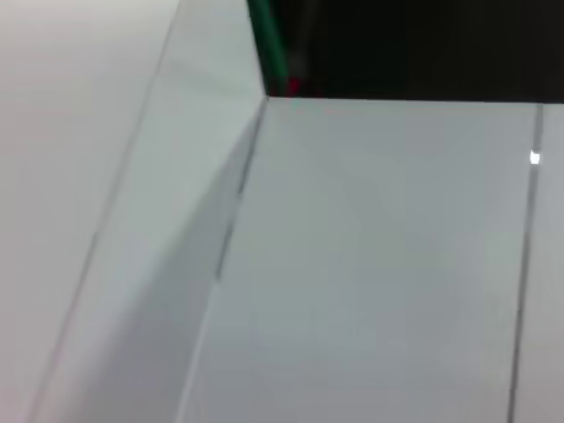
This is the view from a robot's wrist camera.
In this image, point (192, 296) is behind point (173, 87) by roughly 14cm.
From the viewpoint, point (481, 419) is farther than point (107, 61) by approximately 22cm.
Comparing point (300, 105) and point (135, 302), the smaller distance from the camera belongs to point (135, 302).
